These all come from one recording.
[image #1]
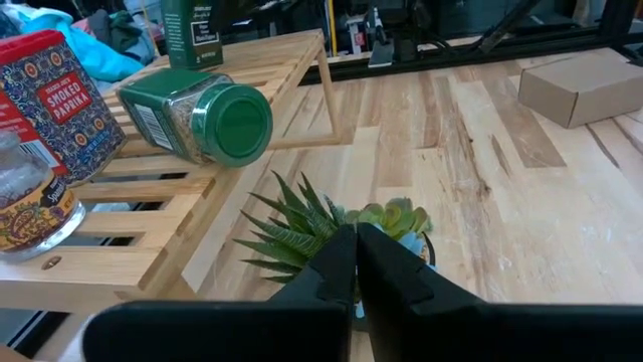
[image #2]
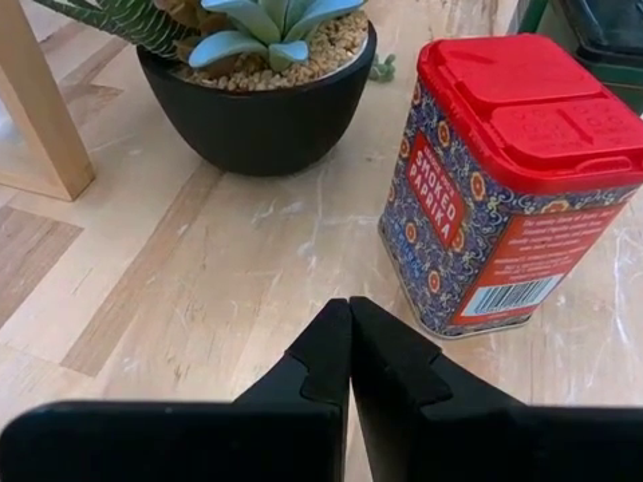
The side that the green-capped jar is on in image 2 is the right.
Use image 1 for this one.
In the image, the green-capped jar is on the left.
